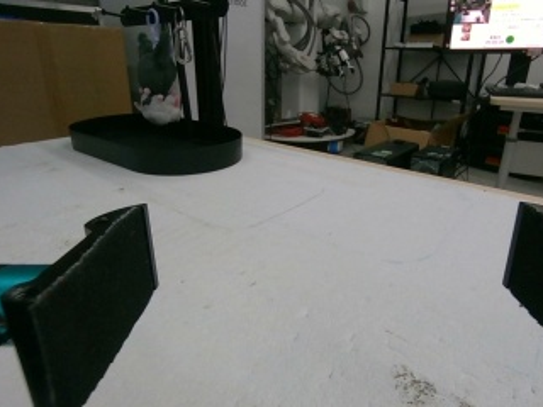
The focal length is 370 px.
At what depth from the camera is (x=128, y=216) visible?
0.262ft

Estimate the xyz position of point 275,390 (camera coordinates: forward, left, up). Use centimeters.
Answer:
(15.8, -0.2, -8.1)

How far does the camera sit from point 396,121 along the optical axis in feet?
8.99

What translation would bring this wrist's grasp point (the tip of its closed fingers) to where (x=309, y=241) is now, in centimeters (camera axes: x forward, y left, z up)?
(17.1, -1.5, -2.3)

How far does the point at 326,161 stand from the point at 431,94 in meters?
2.60

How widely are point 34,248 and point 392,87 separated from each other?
304.5cm

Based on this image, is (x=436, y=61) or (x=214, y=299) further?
(x=436, y=61)

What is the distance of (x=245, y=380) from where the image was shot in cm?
16.4

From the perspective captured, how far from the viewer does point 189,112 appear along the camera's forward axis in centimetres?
57.9

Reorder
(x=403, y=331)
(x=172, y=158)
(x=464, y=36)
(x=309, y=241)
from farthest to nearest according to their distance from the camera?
(x=464, y=36) → (x=172, y=158) → (x=309, y=241) → (x=403, y=331)

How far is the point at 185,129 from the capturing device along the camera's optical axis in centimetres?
60.0

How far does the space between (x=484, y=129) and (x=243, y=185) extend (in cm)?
258.7

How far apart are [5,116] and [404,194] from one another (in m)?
1.93

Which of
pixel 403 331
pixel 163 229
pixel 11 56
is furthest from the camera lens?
pixel 11 56

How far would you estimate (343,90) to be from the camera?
3.38 meters

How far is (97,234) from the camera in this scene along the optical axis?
0.07 meters

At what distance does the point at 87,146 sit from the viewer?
509 mm

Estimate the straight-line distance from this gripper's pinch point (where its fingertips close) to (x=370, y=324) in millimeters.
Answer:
109

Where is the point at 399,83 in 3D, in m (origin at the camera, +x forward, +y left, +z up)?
(2.897, -1.027, 0.959)

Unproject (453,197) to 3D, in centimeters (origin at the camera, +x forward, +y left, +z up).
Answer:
(36.4, -18.5, 0.6)

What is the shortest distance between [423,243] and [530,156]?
5.288ft

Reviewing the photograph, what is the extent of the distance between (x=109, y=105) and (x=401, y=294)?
6.460ft

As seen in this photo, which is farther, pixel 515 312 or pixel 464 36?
pixel 464 36

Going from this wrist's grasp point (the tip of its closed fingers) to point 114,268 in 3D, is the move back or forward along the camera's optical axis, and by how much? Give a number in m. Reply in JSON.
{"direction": "back", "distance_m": 0.039}

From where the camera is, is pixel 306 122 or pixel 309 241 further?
pixel 306 122

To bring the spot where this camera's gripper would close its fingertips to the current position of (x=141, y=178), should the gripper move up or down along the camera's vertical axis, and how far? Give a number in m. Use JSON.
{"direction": "up", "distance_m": 0.034}

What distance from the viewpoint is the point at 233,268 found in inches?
9.75
